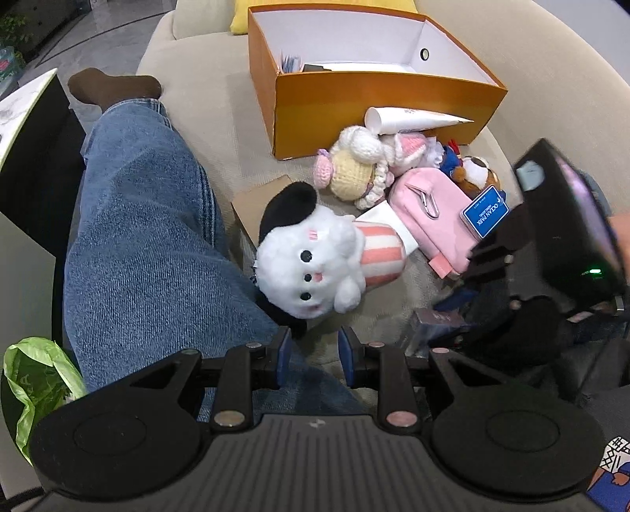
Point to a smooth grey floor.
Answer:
(98, 43)

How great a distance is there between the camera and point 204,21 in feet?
1.557

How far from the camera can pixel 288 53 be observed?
0.371 meters

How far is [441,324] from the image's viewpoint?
0.770 feet

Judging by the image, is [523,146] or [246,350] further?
[523,146]

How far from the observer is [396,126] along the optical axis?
0.258 metres

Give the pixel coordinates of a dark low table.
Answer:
(28,166)

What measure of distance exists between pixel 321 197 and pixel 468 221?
15.9cm

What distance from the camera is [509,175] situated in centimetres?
39.3

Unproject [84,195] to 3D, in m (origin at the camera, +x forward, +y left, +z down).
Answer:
(0.203, 0.214, -0.063)

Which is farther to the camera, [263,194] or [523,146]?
[523,146]

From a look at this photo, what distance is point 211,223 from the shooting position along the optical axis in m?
0.232

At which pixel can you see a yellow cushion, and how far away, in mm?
(240, 21), 429 mm

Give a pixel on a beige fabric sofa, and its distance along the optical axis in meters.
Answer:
(205, 117), 0.347 meters

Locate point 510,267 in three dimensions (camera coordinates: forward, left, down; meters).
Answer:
(0.191, -0.148, 0.003)

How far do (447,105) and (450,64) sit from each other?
14.5cm

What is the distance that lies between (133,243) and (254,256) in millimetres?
131

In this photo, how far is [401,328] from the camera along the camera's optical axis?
0.270 meters

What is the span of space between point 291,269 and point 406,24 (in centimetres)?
45.8

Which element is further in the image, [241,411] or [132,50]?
[132,50]

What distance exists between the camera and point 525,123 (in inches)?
14.72
